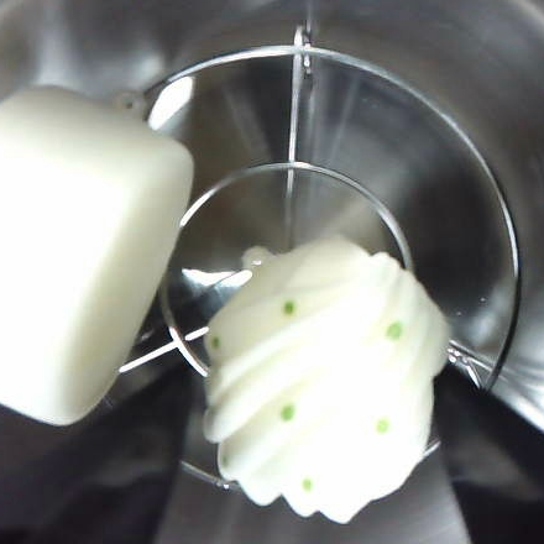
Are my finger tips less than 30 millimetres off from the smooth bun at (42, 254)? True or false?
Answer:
False.
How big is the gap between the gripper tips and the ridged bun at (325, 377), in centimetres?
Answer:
2.3
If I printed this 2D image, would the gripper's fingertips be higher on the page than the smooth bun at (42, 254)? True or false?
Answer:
False.
